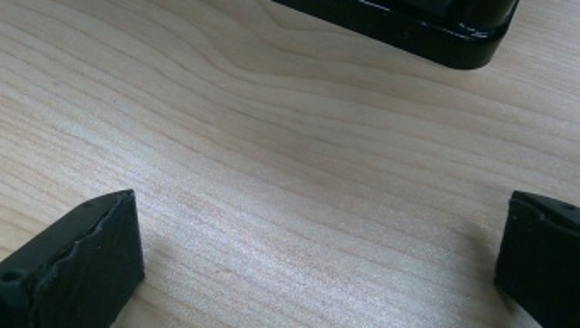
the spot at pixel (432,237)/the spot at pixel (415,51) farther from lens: The spot at pixel (415,51)
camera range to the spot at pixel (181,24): 5.5 inches
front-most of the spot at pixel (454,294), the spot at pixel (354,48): The spot at pixel (454,294)
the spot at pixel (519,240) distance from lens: 3.0 inches
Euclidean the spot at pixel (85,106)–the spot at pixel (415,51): 4.5 inches
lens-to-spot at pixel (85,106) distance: 4.8 inches
